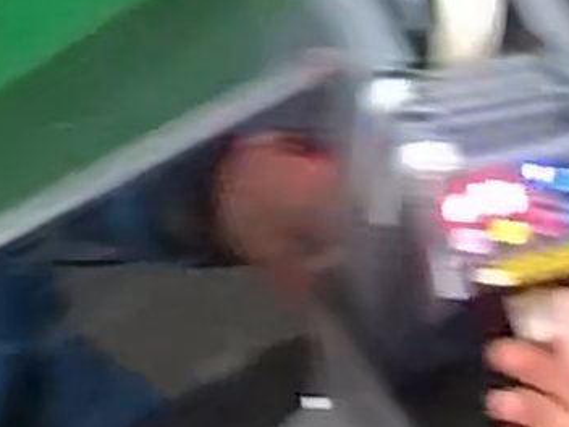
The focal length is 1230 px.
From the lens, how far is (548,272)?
1.626ft

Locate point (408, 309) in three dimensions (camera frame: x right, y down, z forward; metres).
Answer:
(0.053, 0.042, 0.533)

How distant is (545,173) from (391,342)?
0.097 meters

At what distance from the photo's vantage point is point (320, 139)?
1.828 feet

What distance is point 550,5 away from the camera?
1.864 ft

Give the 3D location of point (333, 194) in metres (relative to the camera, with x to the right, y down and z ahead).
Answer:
(0.022, -0.008, 0.553)

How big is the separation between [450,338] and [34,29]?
0.396 metres

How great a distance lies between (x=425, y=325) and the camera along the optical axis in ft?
1.735

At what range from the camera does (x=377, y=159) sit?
0.526 metres

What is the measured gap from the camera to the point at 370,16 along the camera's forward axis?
0.552 meters

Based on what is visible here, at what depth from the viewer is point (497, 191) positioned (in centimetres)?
50.5

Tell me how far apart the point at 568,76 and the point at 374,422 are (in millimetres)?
178

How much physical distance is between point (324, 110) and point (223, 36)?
0.163m

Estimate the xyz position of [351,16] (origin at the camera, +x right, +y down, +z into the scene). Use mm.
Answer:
(29, -87, 550)

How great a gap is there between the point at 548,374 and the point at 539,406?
0.014 meters

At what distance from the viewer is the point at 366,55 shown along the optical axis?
535 mm

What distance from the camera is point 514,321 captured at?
522mm
